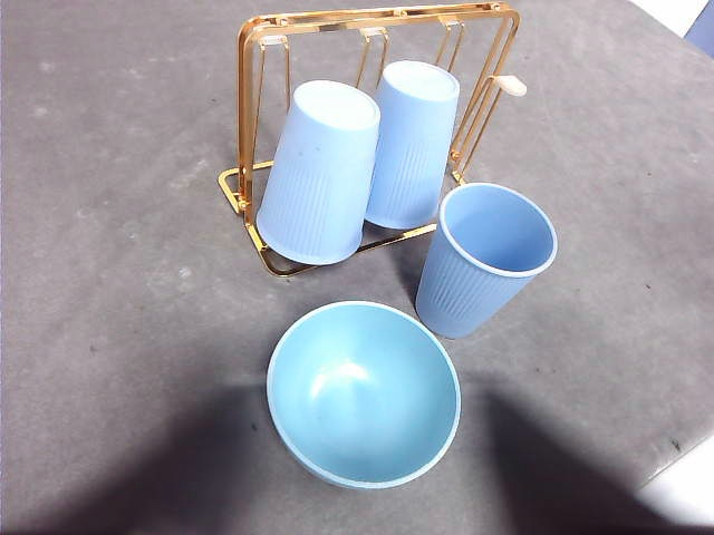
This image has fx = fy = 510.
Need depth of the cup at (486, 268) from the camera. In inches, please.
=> The cup at (486, 268) sits about 12.7 inches away.
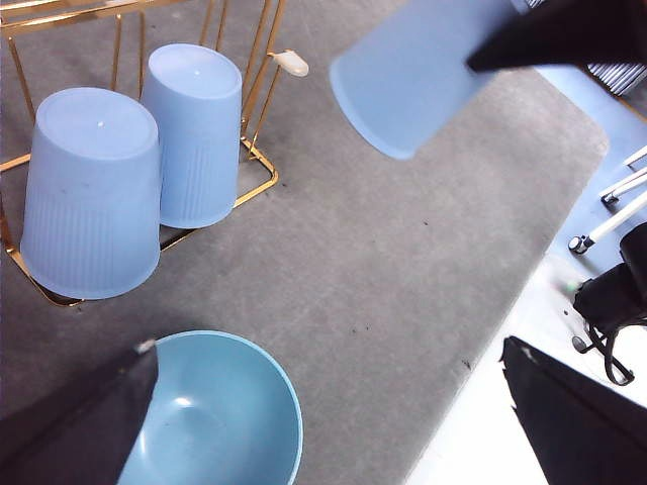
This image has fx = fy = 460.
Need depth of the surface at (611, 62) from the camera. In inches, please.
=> The surface at (611, 62) sits about 5.4 inches away.
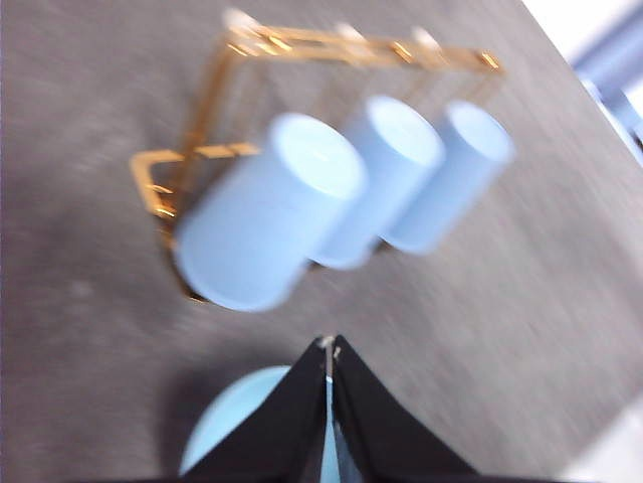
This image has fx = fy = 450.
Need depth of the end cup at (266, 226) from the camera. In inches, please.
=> The end cup at (266, 226) sits about 9.7 inches away.
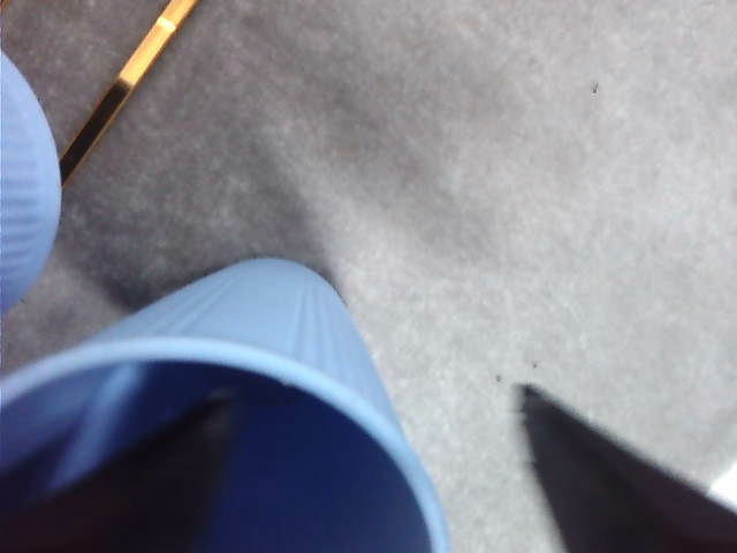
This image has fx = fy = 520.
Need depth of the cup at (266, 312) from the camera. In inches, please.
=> The cup at (266, 312) sits about 3.7 inches away.
